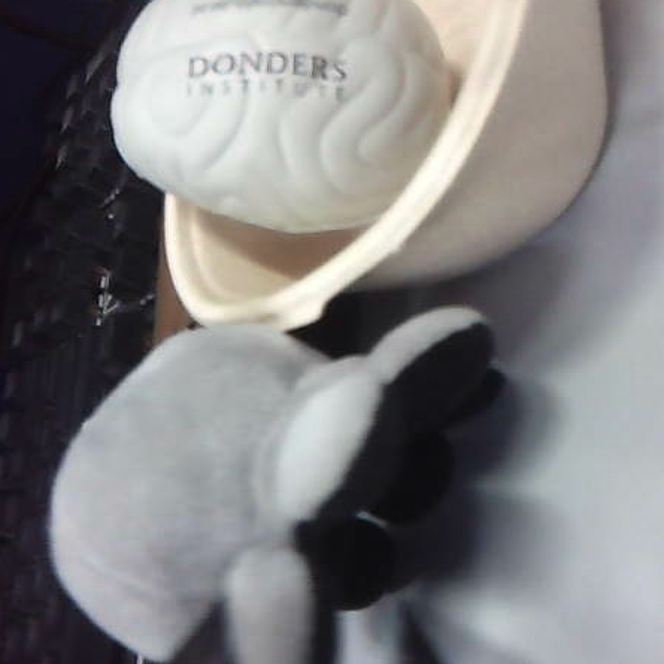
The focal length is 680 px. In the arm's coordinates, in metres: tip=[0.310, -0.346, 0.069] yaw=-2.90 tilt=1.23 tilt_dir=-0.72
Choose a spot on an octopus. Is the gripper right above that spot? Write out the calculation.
Octopus: at (190, 488)
Spot straight below the gripper: (313, 610)
Gap right in the image ≈ -0.011 m
Gap up in the image ≈ 0.016 m
Image right, in the arm's axes = (cos(yaw), sin(yaw)) = (cos(-2.90), sin(-2.90)) = (-0.971, -0.239)
Image up, in the arm's axes = (-sin(yaw), cos(yaw)) = (0.239, -0.971)
Move = gap right · image right + gap up · image up = -0.011 · (-0.971, -0.239) + 0.016 · (0.239, -0.971) = (0.015, -0.013) m
Goal = tip + move = (0.310, -0.346) + (0.015, -0.013) = (0.325, -0.359) m
Length of the move = √(0.015² + (-0.013)²) = 0.01985 m
Lined up (within 0.02 m)? 0.01985 < 0.02, so yes
